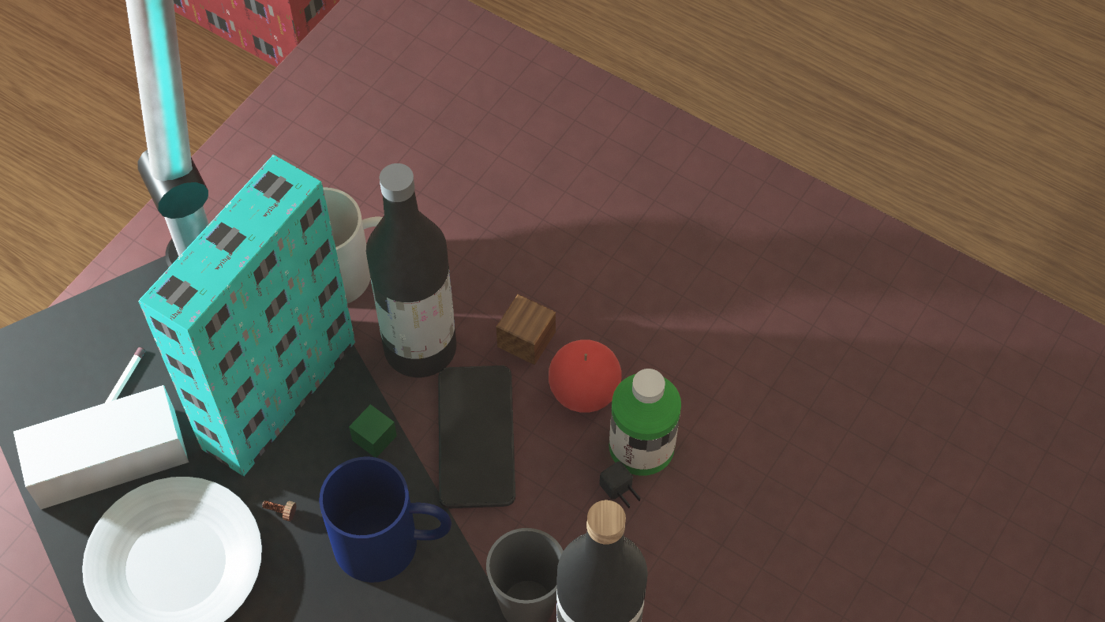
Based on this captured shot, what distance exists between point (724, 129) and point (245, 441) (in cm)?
151.1

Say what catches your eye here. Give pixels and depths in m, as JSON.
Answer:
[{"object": "charger", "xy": [617, 481], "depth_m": 1.567}, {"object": "bottle", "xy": [410, 281], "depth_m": 1.498}]

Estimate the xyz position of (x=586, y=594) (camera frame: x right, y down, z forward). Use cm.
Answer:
(2.8, 23.3, 132.3)

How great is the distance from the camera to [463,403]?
5.357 feet

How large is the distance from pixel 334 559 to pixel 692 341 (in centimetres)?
43.1

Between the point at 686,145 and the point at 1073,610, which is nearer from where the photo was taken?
the point at 1073,610

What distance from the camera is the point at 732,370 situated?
1.663 meters

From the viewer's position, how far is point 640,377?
1.506 m

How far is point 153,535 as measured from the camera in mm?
1564

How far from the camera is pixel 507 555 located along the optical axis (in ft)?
4.883

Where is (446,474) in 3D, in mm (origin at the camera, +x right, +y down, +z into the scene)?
(-105, 162, 1592)

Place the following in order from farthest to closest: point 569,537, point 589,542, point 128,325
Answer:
1. point 128,325
2. point 569,537
3. point 589,542

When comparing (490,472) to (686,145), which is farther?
(686,145)

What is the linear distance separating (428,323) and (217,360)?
23.0cm

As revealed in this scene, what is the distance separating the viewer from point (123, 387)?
1.646m

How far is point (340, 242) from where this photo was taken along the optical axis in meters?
1.734

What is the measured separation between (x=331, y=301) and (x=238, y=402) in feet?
0.463

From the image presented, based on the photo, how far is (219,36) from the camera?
298.1cm
